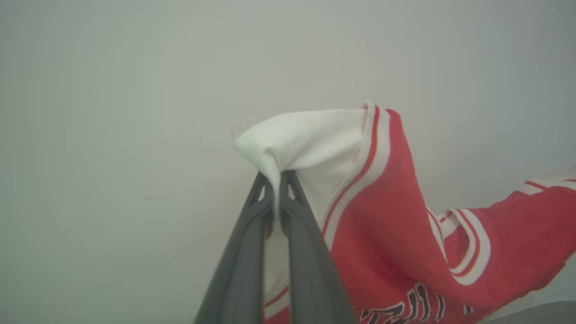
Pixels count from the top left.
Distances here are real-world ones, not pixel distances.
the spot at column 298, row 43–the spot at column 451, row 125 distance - 27 cm.
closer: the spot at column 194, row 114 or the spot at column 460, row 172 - The spot at column 194, row 114.
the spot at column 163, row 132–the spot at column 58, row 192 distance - 17 cm.
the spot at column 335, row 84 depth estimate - 29 cm.
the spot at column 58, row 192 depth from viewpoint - 28 cm.
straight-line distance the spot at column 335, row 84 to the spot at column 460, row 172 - 27 cm.
